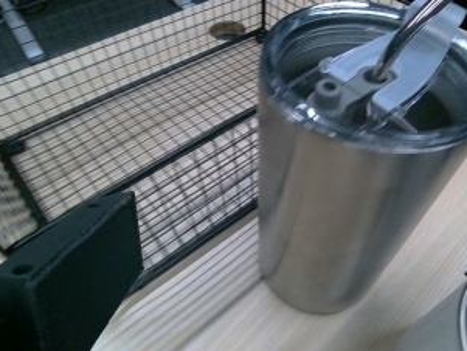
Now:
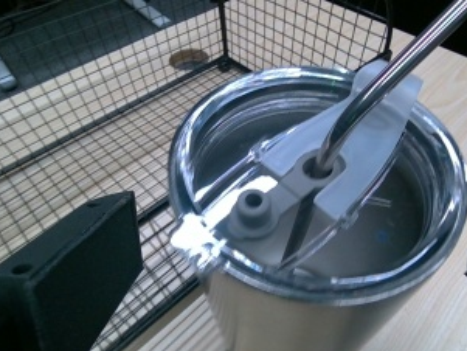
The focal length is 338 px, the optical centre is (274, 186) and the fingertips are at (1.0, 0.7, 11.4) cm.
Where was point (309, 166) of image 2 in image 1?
[367, 76]
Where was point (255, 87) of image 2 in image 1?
[321, 17]
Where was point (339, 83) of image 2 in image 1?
[391, 19]
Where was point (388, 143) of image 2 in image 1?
[433, 63]
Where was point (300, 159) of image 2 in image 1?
[360, 70]
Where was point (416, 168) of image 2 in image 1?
[454, 88]
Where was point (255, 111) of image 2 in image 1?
[319, 38]
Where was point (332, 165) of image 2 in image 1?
[386, 76]
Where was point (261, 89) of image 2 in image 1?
[326, 19]
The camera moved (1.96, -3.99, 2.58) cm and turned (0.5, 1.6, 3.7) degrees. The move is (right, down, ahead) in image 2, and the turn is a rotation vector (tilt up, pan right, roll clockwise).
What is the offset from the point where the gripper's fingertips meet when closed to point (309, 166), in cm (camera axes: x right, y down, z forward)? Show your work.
In image 1: (367, 76)
Lens distortion: small
With the camera's turn undone = (367, 76) rotated by (-0.5, -1.6, -3.7) degrees = (350, 75)
Shift in y = 75 − 166 = -91 px
Pixels from centre = 75 − 186 = -111 px
Depth = (focal length × move down − pixels from centre × move ahead) / shift = (338 × (-3.99) − (-111) × 2.58) / (-91) = (-1348.62 − (-286.38)) / (-91) = -1062.24 / (-91) = 11.7 cm
Right of the camera = (x − centre x) × depth / focal length = (309 − 274) × 11.7 / 338 = 1.2 cm
Down from the camera = (y − centre y) × depth / focal length = (166 − 186) × 11.7 / 338 = -0.7 cm
From the fingertips = (right, down, depth) − fingertips = (1.2, -0.7, 11.7) − (1.0, 0.7, 11.4) = (0.2, -1.4, 0.3) cm
Between the fingers? maybe
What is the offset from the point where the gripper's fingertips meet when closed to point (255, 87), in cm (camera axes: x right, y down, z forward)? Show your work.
In image 1: (321, 17)
Lens distortion: small
With the camera's turn undone = (321, 17) rotated by (-0.5, -1.6, -3.7) degrees = (300, 19)
Shift in y = 19 − 87 = -68 px
Pixels from centre = 19 − 186 = -167 px
Depth = (focal length × move down − pixels from centre × move ahead) / shift = (338 × (-3.99) − (-167) × 2.58) / (-68) = (-1348.62 − (-430.86)) / (-68) = -917.76 / (-68) = 13.5 cm
Right of the camera = (x − centre x) × depth / focal length = (255 − 274) × 13.5 / 338 = -0.8 cm
Down from the camera = (y − centre y) × depth / focal length = (87 − 186) × 13.5 / 338 = -4.0 cm
From the fingertips = (right, down, depth) − fingertips = (-0.8, -4.0, 13.5) − (1.0, 0.7, 11.4) = (-1.8, -4.7, 2.1) cm
Between the fingers? no
